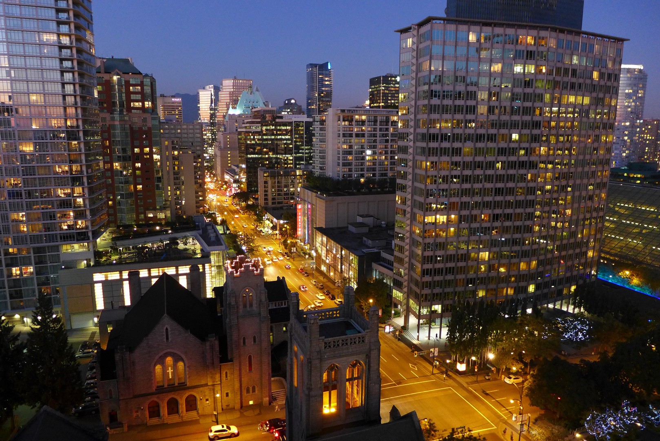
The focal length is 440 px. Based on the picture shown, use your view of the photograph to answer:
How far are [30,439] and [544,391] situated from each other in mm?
48214

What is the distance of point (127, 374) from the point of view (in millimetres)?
49625

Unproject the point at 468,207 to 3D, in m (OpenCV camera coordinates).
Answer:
(24.26, -2.24, 77.31)

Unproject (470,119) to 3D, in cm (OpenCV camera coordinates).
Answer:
(2387, -1708, 7519)

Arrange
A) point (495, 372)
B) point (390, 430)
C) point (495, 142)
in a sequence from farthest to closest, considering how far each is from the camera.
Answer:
point (495, 142)
point (495, 372)
point (390, 430)

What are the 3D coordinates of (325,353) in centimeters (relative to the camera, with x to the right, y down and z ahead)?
(-33, 947, 3145)

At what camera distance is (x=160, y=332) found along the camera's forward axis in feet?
164

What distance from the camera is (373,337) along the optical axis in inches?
1286

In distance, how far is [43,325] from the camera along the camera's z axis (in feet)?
168

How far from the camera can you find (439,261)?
77.7m

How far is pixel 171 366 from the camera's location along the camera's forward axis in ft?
170

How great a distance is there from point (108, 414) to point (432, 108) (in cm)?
6359

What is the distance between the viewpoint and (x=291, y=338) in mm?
35844

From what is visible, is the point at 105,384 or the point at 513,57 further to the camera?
the point at 513,57

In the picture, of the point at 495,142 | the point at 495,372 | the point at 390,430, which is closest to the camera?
the point at 390,430

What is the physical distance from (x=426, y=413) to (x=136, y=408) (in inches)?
1358

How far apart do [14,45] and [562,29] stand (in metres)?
96.9

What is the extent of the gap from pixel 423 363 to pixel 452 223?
79.5 ft

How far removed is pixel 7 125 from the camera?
79.2 meters

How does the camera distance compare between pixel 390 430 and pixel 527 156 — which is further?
pixel 527 156

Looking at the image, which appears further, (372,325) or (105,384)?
(105,384)

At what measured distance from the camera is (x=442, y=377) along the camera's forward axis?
2520 inches

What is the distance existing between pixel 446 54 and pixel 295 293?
54562mm
